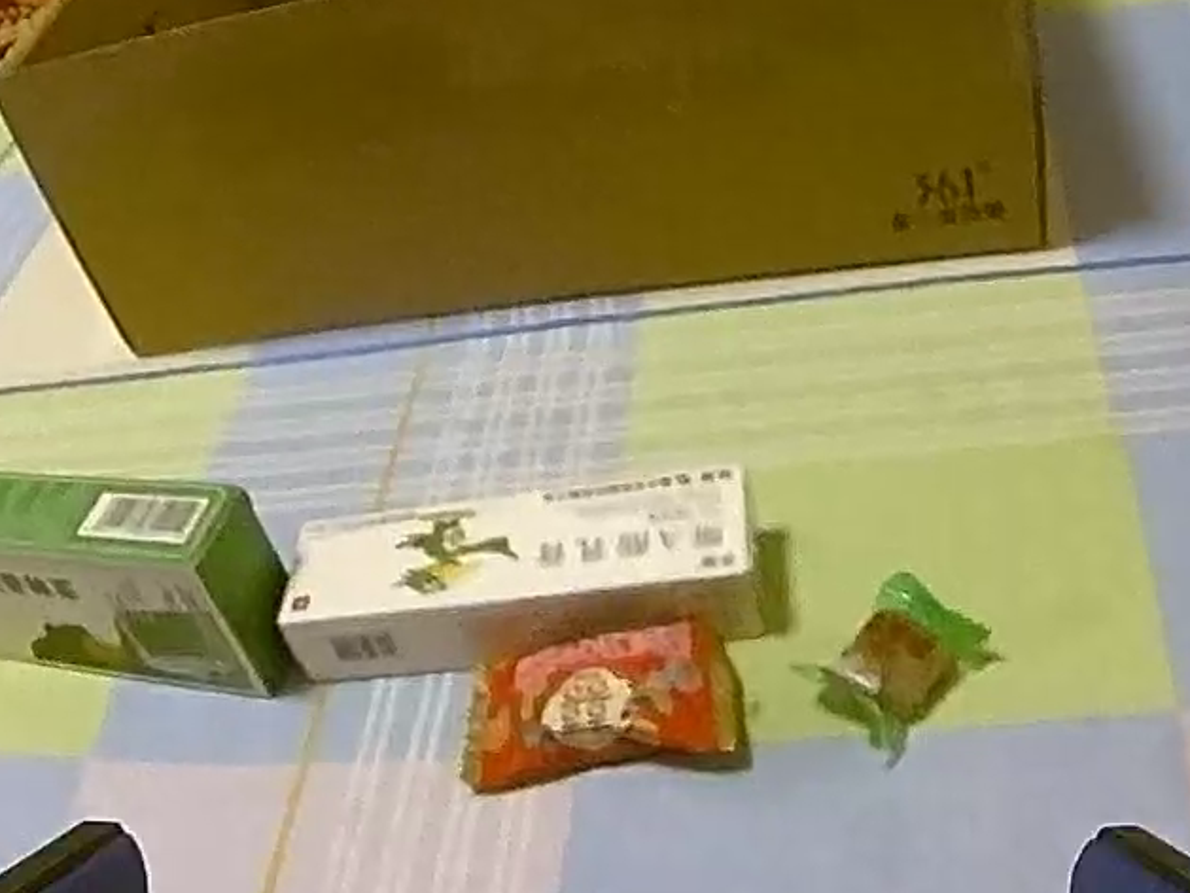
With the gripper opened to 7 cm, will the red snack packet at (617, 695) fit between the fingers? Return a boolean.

true

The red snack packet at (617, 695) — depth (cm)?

34.5 cm

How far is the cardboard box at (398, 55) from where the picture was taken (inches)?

16.4 in

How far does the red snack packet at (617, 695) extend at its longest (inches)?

2.8 in

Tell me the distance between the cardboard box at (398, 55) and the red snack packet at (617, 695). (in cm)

20.8 cm

